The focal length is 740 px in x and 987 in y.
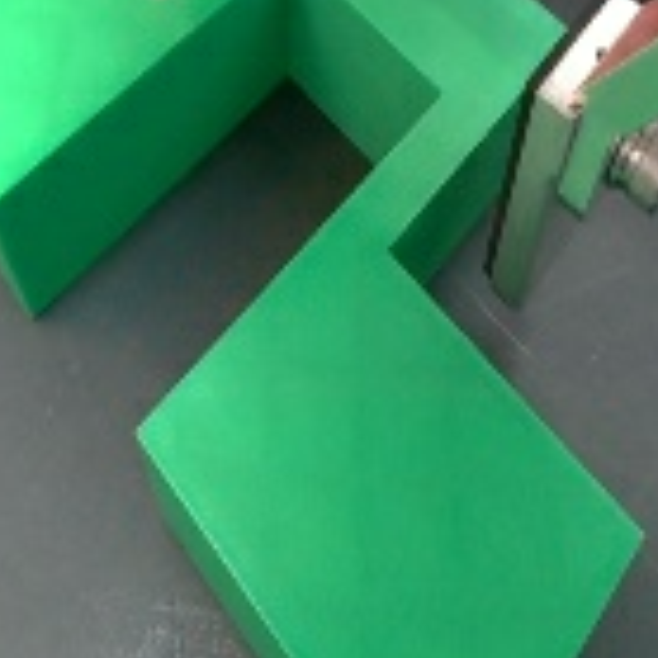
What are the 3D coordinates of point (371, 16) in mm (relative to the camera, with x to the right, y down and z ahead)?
(8, -46, 141)

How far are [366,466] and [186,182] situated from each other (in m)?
0.075

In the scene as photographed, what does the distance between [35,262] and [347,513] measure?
0.072m

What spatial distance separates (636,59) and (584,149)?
0.015 meters

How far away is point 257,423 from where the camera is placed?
11.0 cm

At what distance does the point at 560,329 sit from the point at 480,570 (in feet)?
0.198

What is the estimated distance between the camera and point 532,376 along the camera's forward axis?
0.148 metres

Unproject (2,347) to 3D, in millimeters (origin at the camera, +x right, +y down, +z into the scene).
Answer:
(-64, 3, 145)

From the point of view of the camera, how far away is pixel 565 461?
0.362 feet

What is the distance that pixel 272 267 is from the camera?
0.506ft

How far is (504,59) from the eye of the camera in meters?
0.138

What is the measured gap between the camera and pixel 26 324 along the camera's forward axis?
0.482 ft

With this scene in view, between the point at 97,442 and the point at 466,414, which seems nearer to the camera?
the point at 466,414

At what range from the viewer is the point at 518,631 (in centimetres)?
10.2

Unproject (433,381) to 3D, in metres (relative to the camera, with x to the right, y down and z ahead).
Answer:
(0.016, 0.006, 0.114)

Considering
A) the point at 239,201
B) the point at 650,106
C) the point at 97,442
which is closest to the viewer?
the point at 650,106

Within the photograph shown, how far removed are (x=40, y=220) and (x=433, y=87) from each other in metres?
0.075

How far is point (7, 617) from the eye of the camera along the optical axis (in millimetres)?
127

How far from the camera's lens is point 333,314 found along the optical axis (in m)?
0.117

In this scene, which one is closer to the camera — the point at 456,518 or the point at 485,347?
the point at 456,518

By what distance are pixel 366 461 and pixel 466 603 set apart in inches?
0.78

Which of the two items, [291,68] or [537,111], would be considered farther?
[291,68]

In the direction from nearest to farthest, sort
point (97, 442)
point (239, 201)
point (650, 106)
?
point (650, 106) < point (97, 442) < point (239, 201)
